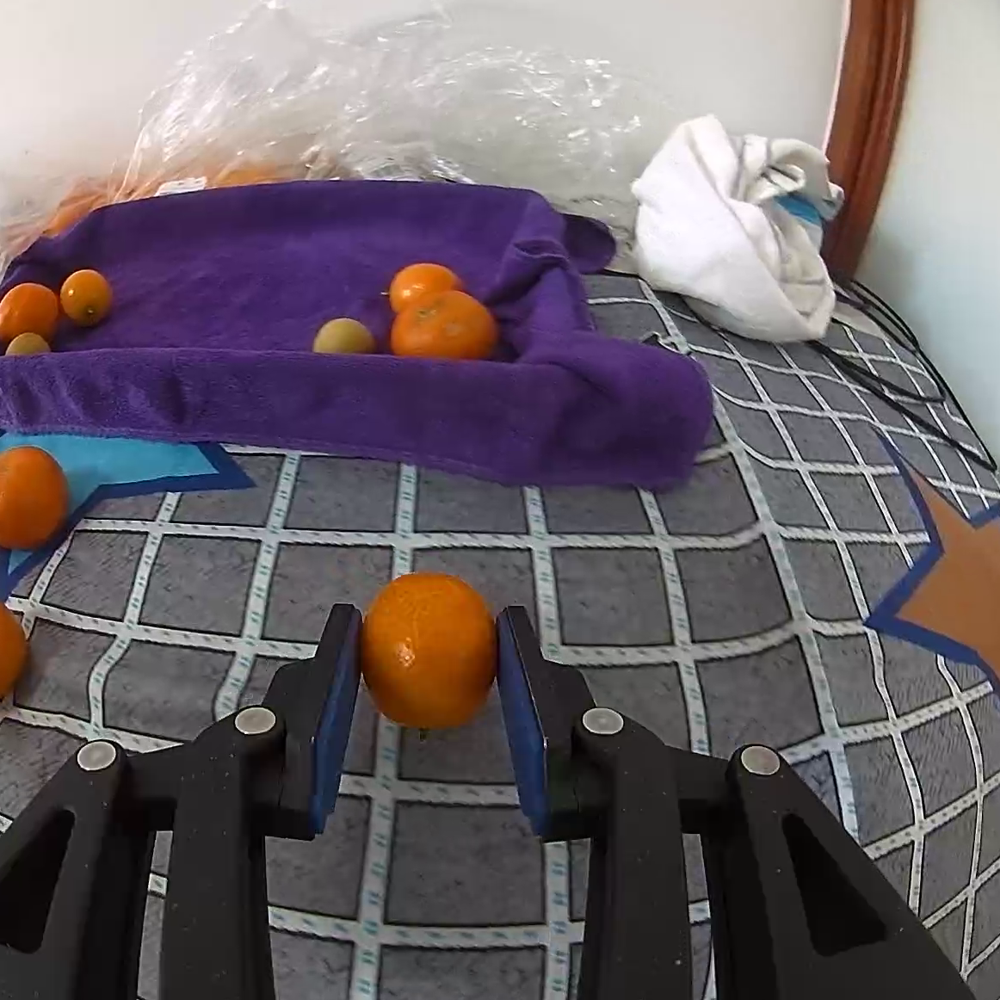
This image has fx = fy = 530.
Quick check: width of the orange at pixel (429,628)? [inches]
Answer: 1.1 in wide.
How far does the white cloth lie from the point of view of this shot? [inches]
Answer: 9.0 in or so.
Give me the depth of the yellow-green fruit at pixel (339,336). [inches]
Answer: Looks like 8.0 in.
